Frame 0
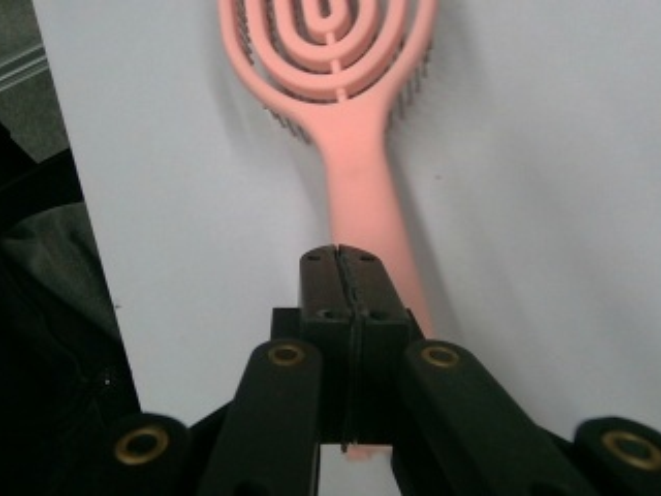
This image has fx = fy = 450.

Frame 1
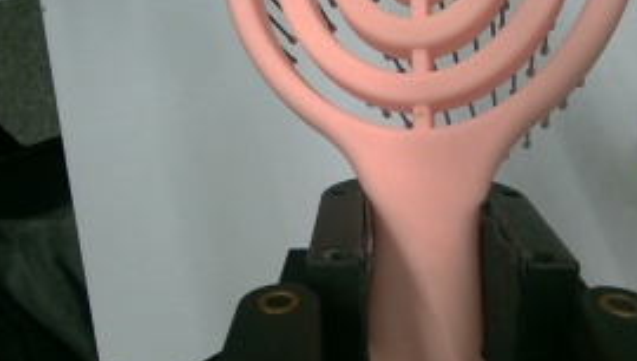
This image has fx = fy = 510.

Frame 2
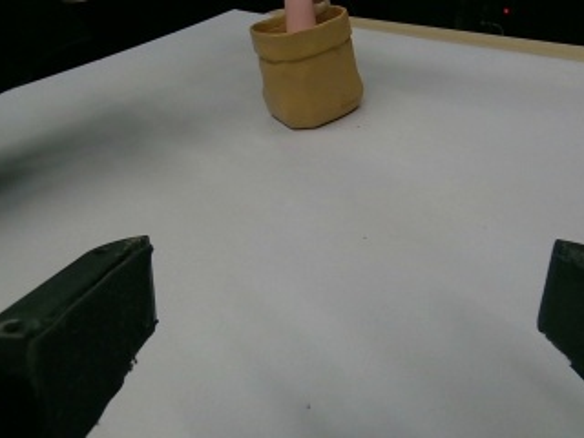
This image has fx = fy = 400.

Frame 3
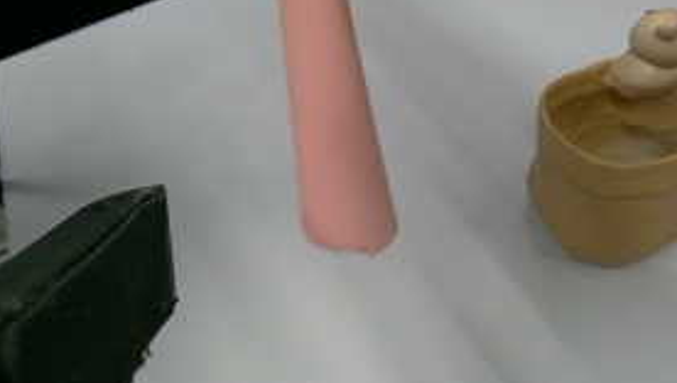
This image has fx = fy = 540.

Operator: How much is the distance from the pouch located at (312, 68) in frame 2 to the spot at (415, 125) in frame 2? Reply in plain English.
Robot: Estimated: 8.9 cm.
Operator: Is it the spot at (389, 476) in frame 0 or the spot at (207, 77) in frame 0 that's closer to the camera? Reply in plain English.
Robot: The closer one is the spot at (389, 476) in frame 0.
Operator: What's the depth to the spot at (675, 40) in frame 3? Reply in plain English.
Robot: 20.9 cm, roughly.
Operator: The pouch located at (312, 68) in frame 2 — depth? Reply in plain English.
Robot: About 29.7 cm from the camera.
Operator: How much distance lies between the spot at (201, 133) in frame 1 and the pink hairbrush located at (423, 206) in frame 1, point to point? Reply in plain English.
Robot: Approximately 20.0 cm.
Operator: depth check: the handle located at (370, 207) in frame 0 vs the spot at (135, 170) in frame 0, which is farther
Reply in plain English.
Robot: It would be the spot at (135, 170) in frame 0.
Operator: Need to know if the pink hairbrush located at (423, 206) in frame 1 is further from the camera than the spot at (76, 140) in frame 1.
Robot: nope
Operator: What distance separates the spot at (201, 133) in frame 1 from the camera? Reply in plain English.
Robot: 27.0 cm.
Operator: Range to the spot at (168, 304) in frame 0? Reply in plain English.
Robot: The spot at (168, 304) in frame 0 sits about 16.6 cm away.
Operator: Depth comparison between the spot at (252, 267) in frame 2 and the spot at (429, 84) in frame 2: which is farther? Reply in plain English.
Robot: My answer is the spot at (429, 84) in frame 2.
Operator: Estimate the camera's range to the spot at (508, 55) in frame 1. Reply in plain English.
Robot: Its depth is about 8.7 cm.
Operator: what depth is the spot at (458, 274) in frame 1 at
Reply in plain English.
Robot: The spot at (458, 274) in frame 1 sits about 8.5 cm away.
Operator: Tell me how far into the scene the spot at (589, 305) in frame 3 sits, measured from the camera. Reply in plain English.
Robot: Approximately 24.7 cm.
